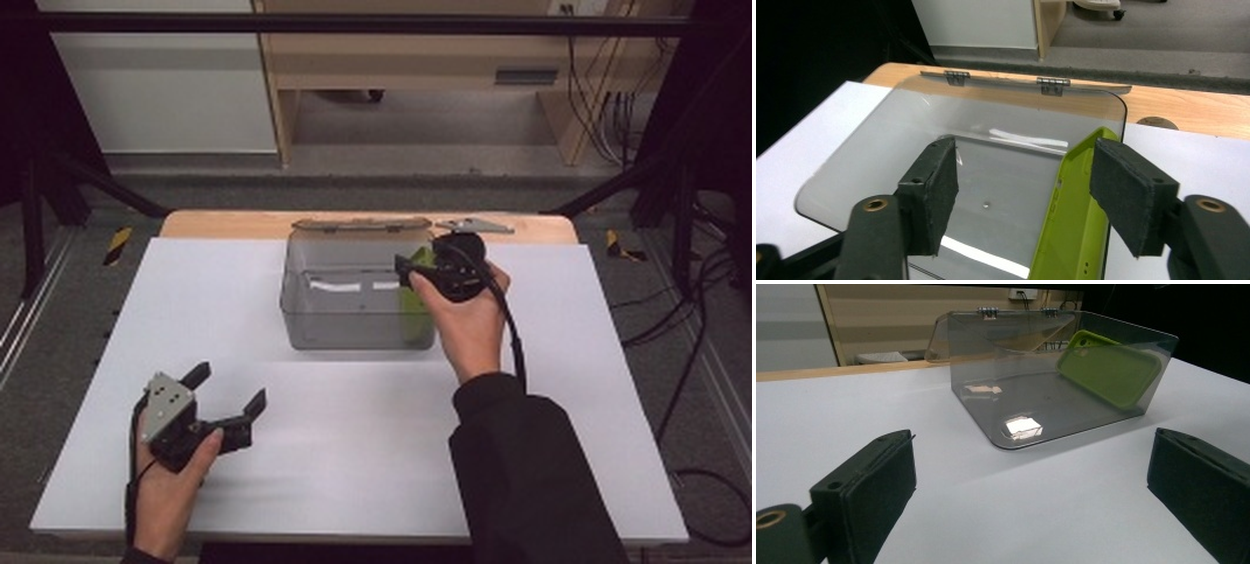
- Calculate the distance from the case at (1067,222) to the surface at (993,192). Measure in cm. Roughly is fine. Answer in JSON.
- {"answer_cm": 10}
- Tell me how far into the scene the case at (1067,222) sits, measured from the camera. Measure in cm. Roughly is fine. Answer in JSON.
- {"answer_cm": 21}
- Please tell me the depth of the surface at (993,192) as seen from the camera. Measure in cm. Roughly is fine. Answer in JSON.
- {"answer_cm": 28}
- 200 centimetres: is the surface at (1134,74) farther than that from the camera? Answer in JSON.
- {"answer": false}
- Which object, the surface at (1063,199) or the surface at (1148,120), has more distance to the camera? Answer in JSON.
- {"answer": "surface at (1148,120)"}
